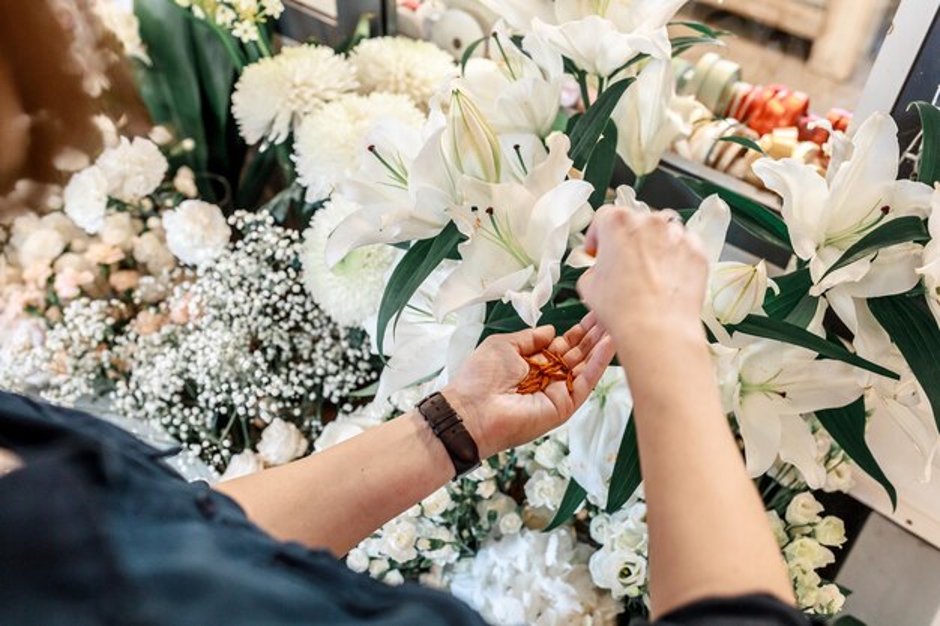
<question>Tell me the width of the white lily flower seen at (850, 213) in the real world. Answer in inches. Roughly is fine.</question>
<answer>About 6 inches.</answer>
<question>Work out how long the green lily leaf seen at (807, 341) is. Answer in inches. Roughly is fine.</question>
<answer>About 5 inches.</answer>
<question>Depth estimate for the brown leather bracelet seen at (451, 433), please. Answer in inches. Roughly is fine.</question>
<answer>About 39 inches.</answer>
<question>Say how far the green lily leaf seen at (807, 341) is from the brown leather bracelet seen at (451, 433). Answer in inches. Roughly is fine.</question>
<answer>About 11 inches.</answer>
